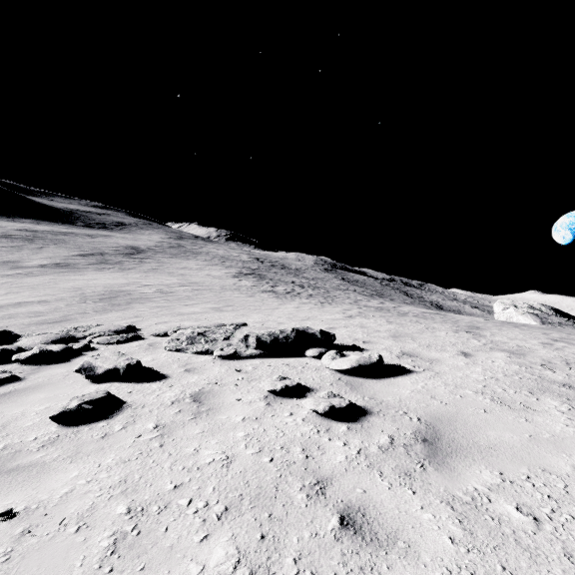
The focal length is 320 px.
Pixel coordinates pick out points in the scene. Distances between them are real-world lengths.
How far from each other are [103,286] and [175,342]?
2002 cm

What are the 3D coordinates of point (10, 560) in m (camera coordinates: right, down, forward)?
(-1.68, 1.66, 1.84)

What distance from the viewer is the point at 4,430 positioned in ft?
11.7

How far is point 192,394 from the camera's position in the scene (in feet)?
14.4

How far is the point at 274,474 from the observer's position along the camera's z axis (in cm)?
255

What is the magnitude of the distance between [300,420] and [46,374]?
5.02m

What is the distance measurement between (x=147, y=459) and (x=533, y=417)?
4.04 m

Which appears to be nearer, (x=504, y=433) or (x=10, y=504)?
(x=10, y=504)

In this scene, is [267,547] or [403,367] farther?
[403,367]

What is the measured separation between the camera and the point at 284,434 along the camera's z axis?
3.21 m

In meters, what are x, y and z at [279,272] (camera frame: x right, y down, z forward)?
(-1.70, -2.72, 61.11)

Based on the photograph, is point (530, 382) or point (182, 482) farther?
point (530, 382)

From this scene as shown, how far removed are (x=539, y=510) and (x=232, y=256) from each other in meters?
74.0

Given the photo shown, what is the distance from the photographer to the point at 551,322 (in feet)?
142

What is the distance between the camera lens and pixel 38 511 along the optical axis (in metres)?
2.24

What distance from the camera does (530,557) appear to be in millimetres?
1759

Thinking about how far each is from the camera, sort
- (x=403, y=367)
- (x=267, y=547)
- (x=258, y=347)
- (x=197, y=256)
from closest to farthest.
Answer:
1. (x=267, y=547)
2. (x=403, y=367)
3. (x=258, y=347)
4. (x=197, y=256)

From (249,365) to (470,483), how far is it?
4014 millimetres

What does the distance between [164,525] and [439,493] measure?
1.95m

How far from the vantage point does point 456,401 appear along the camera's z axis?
13.0ft

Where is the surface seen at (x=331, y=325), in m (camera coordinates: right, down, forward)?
(1.45, 1.30, 10.50)

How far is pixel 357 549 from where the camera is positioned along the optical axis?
1.82m

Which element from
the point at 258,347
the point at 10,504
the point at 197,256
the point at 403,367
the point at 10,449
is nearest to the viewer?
the point at 10,504
